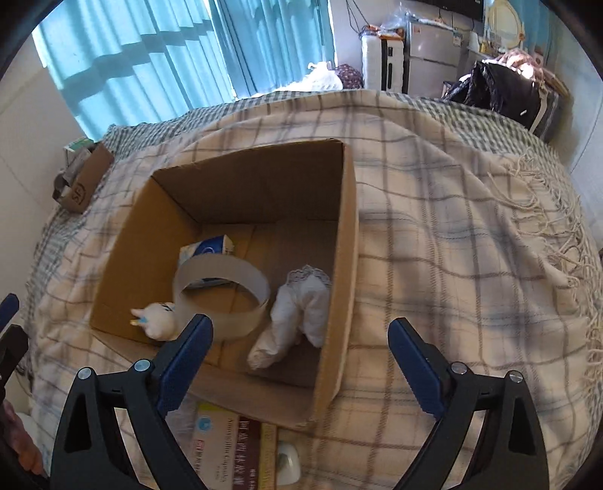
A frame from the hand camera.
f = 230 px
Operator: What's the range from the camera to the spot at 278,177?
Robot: 20.0cm.
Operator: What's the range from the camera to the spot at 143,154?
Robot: 42.3cm.
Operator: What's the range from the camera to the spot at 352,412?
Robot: 16.2cm.
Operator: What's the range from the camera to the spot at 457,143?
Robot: 24.4cm.
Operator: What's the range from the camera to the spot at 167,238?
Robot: 24.7cm.
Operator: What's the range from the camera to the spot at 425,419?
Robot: 13.1cm.
